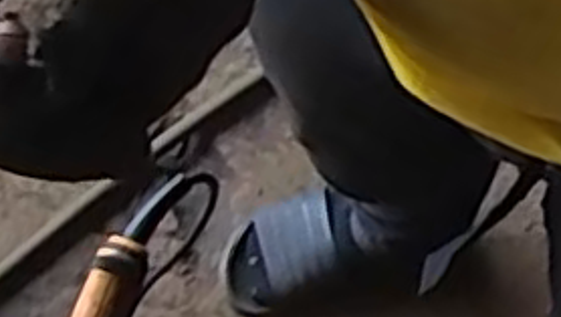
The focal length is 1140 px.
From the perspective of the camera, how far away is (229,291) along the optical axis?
1.181 meters

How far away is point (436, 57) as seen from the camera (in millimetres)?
341

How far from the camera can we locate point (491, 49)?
313mm

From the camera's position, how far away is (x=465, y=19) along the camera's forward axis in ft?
1.003

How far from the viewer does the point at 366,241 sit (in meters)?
1.126

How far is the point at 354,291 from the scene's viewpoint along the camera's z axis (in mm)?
1176

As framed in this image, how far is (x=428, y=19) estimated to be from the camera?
12.59 inches

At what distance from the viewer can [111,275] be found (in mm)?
641

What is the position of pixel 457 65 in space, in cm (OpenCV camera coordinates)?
(5.1, -2.7, 33.8)

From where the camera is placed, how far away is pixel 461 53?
325mm
